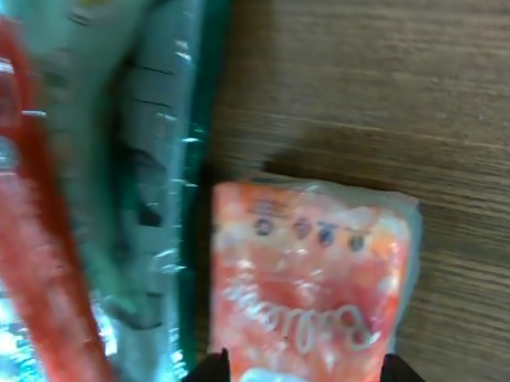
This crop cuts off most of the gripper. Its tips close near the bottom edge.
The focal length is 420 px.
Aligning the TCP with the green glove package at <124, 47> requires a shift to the left.
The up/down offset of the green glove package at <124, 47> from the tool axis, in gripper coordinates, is 6.8 cm up.
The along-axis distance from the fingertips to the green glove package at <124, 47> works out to 4.9 cm.
